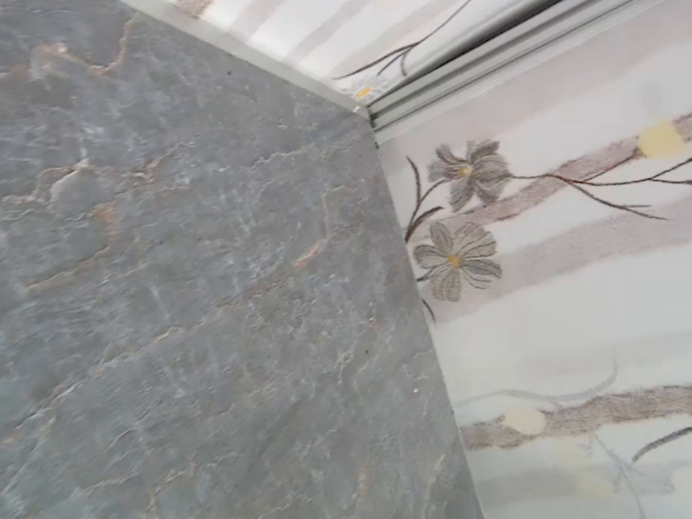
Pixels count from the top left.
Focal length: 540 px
Along the camera's viewing axis, point (125, 401) is 9.8 inches out.
Point (136, 170) and point (199, 403) are 5.3 inches apart.
Measured in 3D, the distance from point (385, 433) to point (125, 401) is 11.5 inches.
Measured in 3D, the distance from point (286, 185) to point (522, 148) is 14.6 inches.
